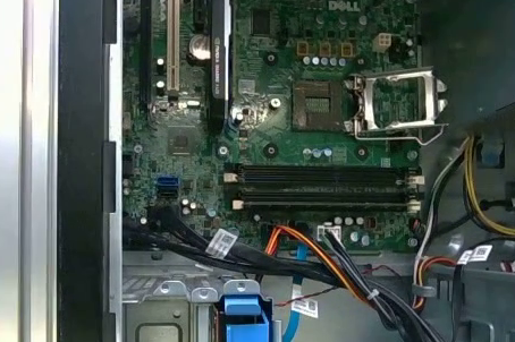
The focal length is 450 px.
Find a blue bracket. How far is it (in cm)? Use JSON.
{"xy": [248, 339], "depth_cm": 21.6}
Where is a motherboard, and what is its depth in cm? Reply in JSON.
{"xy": [246, 48], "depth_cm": 36.1}
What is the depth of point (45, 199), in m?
0.361
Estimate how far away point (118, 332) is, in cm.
20.0
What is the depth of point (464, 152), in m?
0.364
